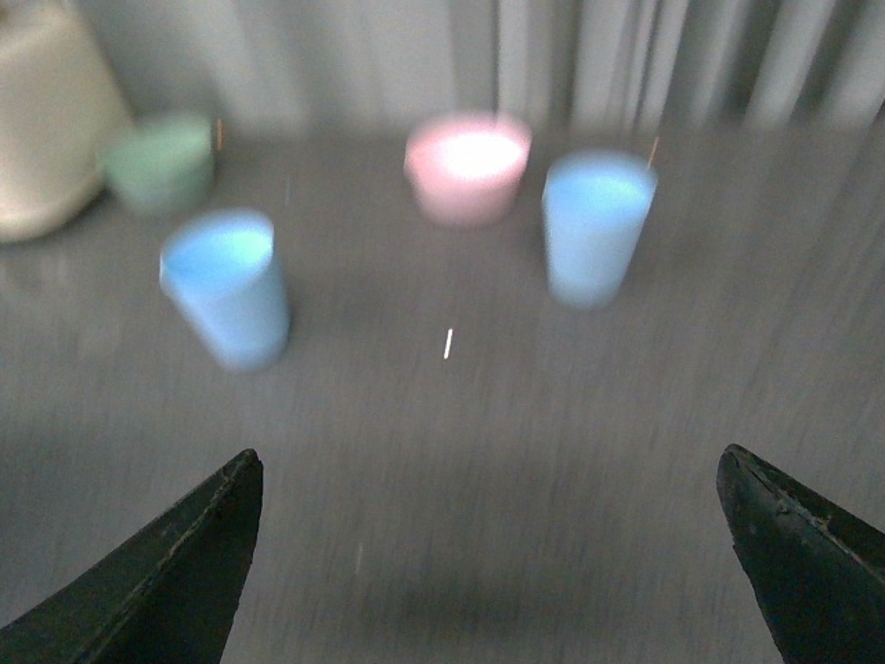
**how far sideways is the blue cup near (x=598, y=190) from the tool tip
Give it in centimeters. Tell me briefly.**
For the blue cup near (x=598, y=190): 10.6 cm to the right.

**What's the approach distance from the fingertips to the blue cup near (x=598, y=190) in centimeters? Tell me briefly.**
33.5 cm ahead.

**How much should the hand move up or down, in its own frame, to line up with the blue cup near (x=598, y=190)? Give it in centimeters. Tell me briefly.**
It's 4.0 cm down.

